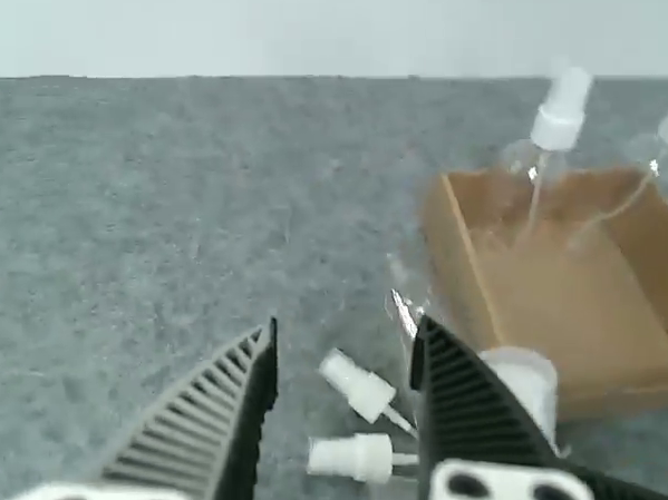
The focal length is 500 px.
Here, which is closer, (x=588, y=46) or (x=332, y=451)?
(x=332, y=451)

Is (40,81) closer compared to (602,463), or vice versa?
(602,463)

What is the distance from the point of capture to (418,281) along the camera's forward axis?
1.021ft

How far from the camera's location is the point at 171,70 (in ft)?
1.394

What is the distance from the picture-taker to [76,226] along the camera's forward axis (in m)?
0.312

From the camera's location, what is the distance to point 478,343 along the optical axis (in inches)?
10.96

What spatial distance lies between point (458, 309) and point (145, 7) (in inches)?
12.92

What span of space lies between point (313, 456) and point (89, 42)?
0.362 m

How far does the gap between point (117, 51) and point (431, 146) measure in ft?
0.863

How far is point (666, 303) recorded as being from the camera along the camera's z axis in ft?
1.064

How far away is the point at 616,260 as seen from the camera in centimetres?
35.6

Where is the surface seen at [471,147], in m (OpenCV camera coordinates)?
(0.106, -0.079, 0.391)

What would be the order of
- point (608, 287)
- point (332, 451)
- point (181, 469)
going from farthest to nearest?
point (608, 287)
point (332, 451)
point (181, 469)

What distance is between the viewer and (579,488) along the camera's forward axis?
7.2 centimetres

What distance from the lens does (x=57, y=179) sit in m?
0.333

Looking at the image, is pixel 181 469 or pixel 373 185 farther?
pixel 373 185

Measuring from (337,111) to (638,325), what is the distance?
0.260 meters

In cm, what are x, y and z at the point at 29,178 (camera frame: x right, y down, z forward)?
(-20.0, -4.7, 33.2)

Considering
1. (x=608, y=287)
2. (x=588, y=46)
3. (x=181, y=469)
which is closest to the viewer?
(x=181, y=469)

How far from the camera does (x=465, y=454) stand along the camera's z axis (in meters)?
0.083

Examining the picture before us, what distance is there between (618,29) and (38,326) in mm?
533

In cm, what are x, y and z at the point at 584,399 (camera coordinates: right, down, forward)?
(13.1, 7.8, 26.2)

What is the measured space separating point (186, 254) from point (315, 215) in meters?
0.085
